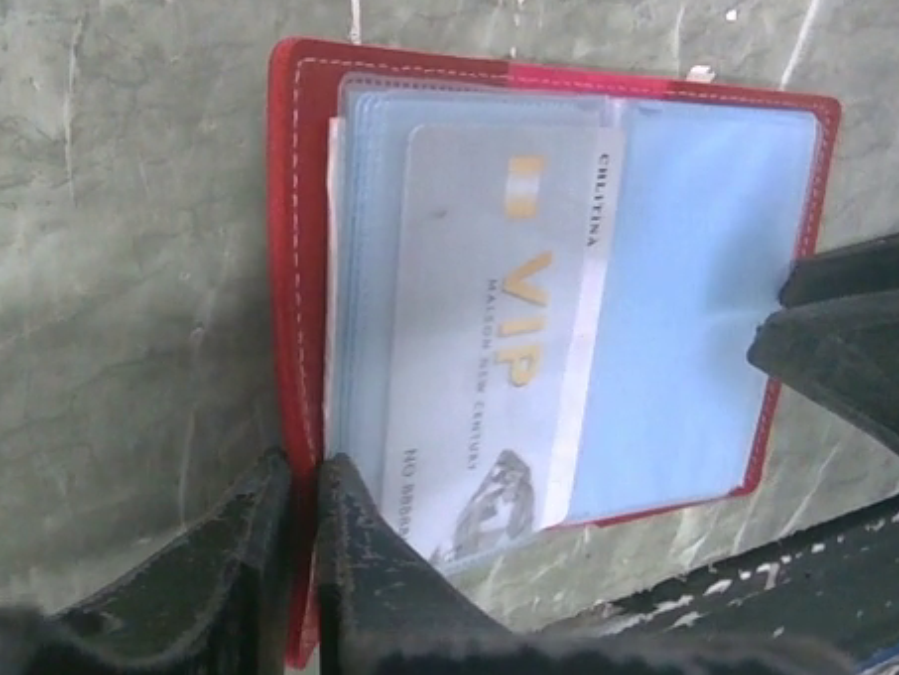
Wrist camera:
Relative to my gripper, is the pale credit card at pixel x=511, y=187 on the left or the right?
right
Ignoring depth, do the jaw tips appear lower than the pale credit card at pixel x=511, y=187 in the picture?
yes
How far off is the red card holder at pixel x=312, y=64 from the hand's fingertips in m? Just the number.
0.070
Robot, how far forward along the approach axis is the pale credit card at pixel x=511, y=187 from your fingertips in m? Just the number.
0.054
